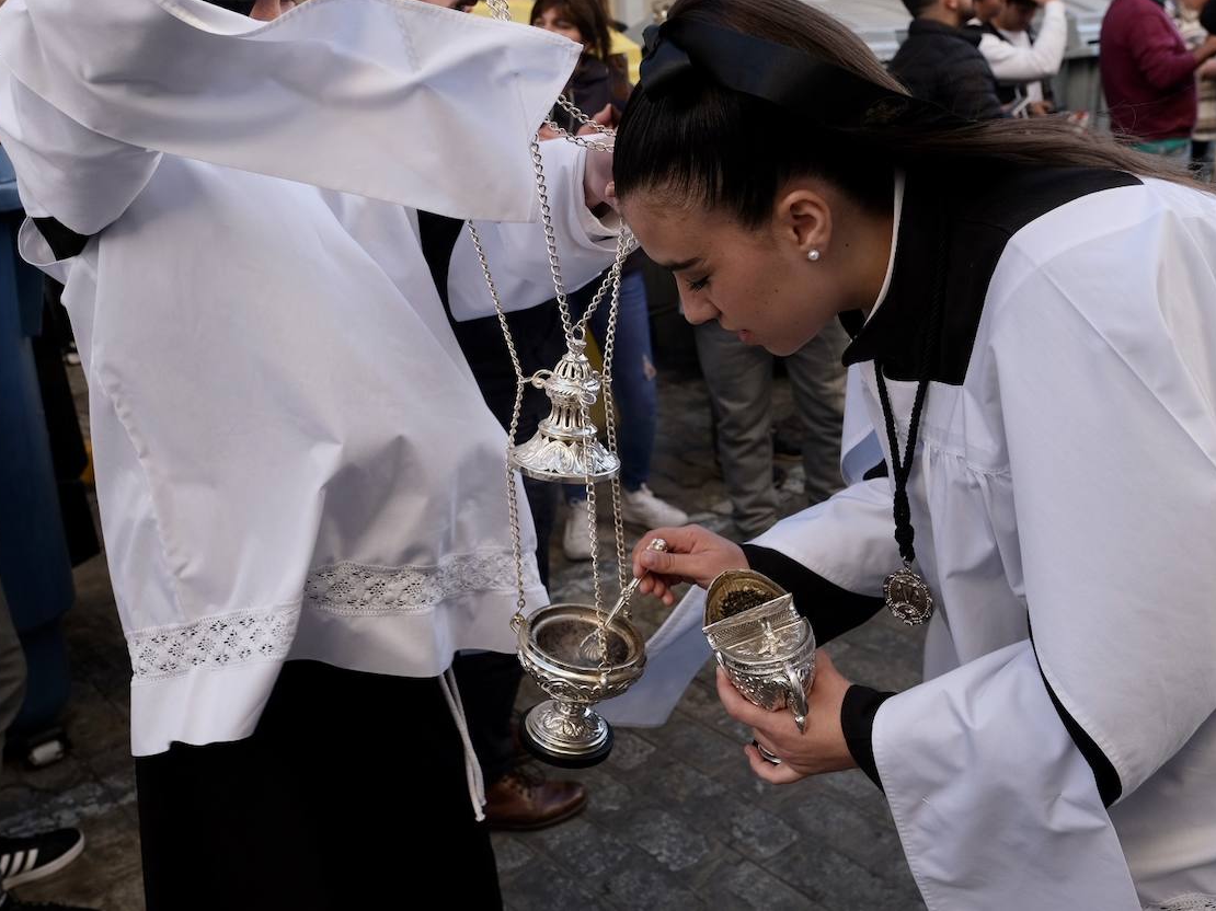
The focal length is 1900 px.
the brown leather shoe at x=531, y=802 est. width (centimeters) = 12.5
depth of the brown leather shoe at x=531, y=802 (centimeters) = 382.2
